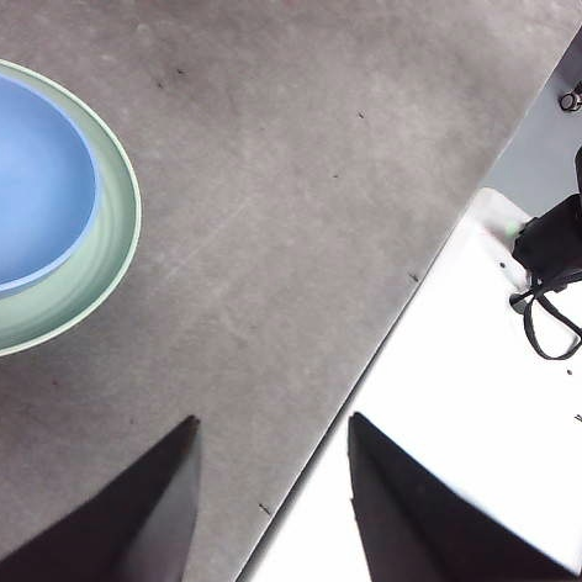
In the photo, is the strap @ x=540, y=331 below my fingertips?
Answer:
No
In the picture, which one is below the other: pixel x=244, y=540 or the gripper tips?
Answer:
Pixel x=244, y=540
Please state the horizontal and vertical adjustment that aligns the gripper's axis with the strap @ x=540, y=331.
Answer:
225 mm to the right, 125 mm down
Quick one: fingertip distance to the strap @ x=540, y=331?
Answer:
Roughly 424 mm
